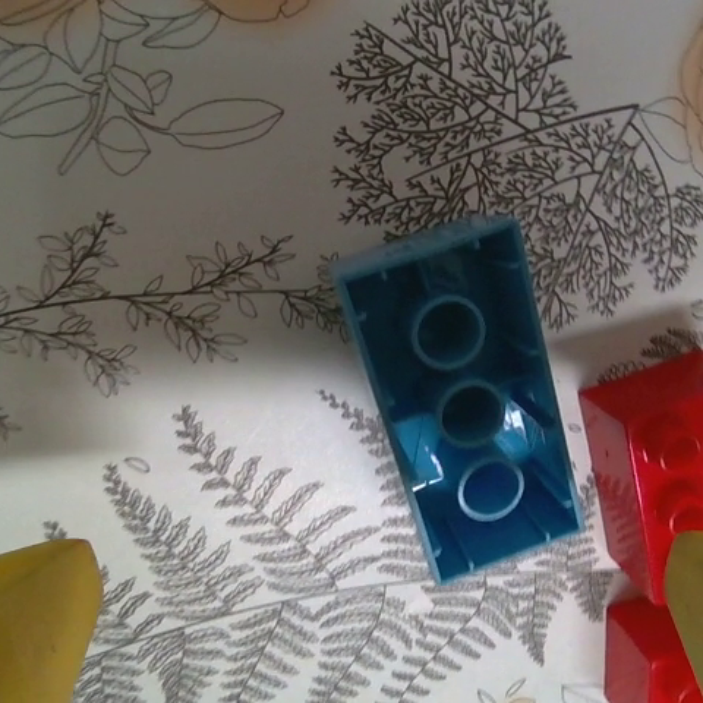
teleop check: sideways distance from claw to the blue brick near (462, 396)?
Right: 0.015 m.

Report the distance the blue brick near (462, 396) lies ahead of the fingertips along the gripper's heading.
0.022 m.

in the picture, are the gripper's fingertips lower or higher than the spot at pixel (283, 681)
Higher.

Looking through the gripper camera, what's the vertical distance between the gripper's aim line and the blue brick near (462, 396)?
Up: 0.019 m.

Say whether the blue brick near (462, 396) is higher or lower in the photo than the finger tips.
Higher.

